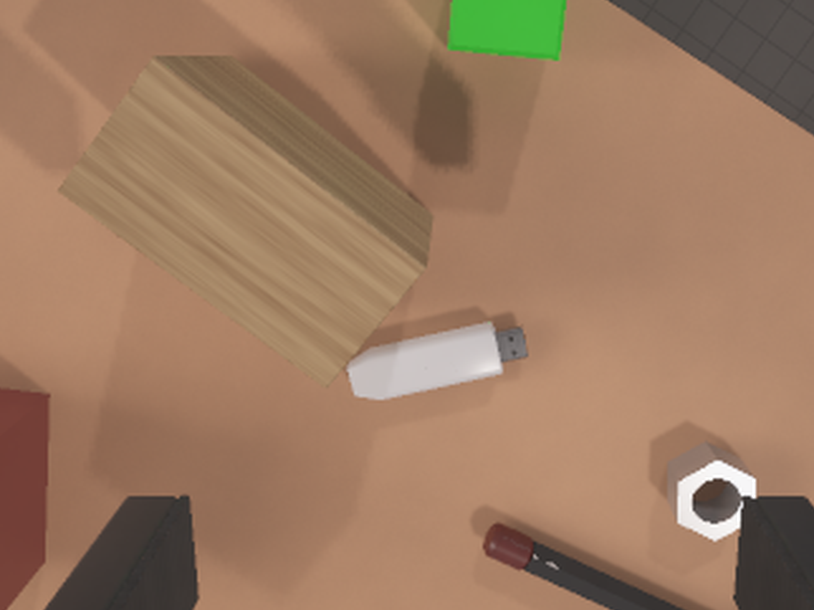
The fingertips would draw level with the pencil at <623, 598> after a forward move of 7.6 cm.
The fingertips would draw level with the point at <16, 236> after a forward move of 8.5 cm.
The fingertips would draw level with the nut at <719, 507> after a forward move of 8.1 cm.
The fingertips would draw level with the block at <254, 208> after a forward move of 3.7 cm.
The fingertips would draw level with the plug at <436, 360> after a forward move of 7.8 cm.
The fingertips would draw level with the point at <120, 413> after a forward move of 8.4 cm.
